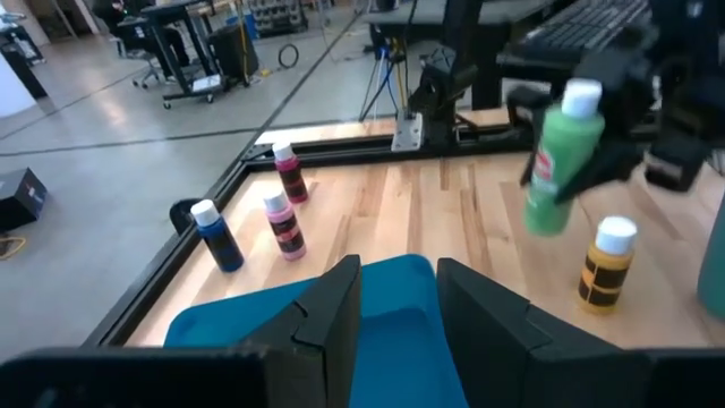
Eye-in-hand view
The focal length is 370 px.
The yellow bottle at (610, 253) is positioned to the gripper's right.
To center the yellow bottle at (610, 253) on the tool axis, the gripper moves 19.6 cm to the right and 8.6 cm down.
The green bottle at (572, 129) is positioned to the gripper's right.
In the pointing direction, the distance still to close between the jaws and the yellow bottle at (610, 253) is 18.0 cm.
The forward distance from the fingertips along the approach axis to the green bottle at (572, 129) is 23.2 cm.
